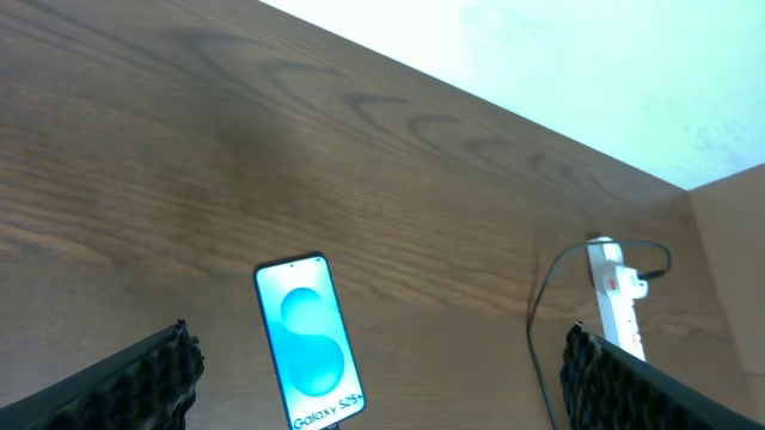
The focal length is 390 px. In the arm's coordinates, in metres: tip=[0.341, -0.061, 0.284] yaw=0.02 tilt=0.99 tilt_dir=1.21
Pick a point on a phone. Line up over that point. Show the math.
Phone: pixel (312, 354)
Going straight down, the gripper lands at: (212, 379)
Offset right in the picture ≈ 0.084 m
Offset up in the picture ≈ 0.024 m
Picture right, in the arm's axes = (cos(yaw), sin(yaw)) = (cos(0.02), sin(0.02)) = (1.000, 0.020)
Picture up, in the arm's axes = (-sin(yaw), cos(yaw)) = (-0.020, 1.000)
Move = offset right × picture right + offset up × picture up = 0.084 × (1.000, 0.020) + 0.024 × (-0.020, 1.000) = (0.084, 0.026) m
New position = tip + move = (0.341, -0.061) + (0.084, 0.026) = (0.425, -0.035) m
Distance to move = √(0.084² + 0.026²) = 0.088 m
Lined up to begin with (within 0.02 m)? 0.088 ≥ 0.02, so no
